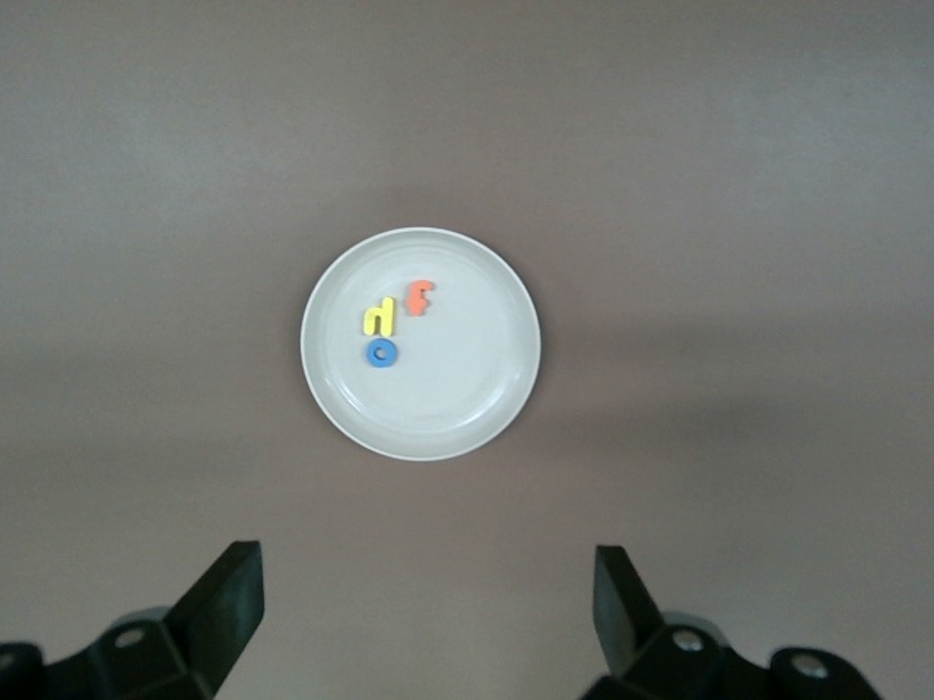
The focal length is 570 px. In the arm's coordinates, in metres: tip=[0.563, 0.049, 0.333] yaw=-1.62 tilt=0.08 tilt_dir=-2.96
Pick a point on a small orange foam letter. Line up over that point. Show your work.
Small orange foam letter: pixel (416, 302)
Going straight down, the gripper lands at: (447, 347)
Offset right in the picture ≈ -0.025 m
Offset up in the picture ≈ 0.041 m
Picture right, in the arm's axes = (cos(yaw), sin(yaw)) = (cos(-1.62), sin(-1.62)) = (-0.049, -0.999)
Picture up, in the arm's axes = (-sin(yaw), cos(yaw)) = (0.999, -0.049)
Move = offset right × picture right + offset up × picture up = -0.025 × (-0.049, -0.999) + 0.041 × (0.999, -0.049) = (0.042, 0.023) m
New position = tip + move = (0.563, 0.049) + (0.042, 0.023) = (0.605, 0.072) m
Distance to move = √(0.042² + 0.023²) = 0.048 m
Already lined up (within 0.02 m)? 0.048 ≥ 0.02, so no
